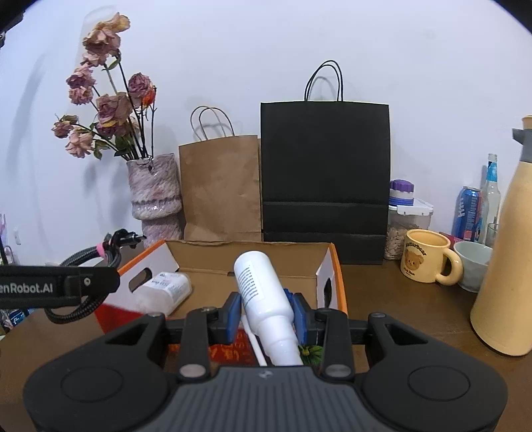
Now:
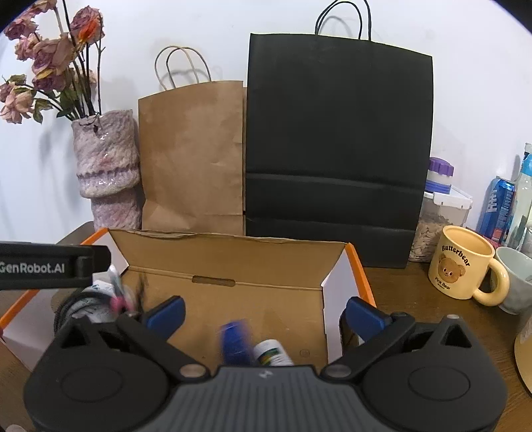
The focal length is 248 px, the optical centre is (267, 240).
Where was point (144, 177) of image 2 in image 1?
[185, 206]
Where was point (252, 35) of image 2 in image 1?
[261, 104]
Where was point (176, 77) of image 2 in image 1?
[206, 129]
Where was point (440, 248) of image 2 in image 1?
[405, 245]
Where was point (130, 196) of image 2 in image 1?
[174, 220]
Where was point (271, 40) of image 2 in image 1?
[274, 107]
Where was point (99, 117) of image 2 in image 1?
[152, 159]
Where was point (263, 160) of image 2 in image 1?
[274, 192]
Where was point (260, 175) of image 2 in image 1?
[272, 202]
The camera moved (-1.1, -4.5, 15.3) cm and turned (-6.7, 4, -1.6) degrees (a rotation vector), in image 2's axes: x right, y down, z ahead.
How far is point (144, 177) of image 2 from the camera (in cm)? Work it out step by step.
In image 1: (185, 206)
Lens distortion: too large to triangulate
Depth ≈ 41.5 cm
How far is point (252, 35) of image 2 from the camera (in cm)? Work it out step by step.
In image 1: (261, 104)
Lens distortion: too large to triangulate
Depth ≈ 24.1 cm
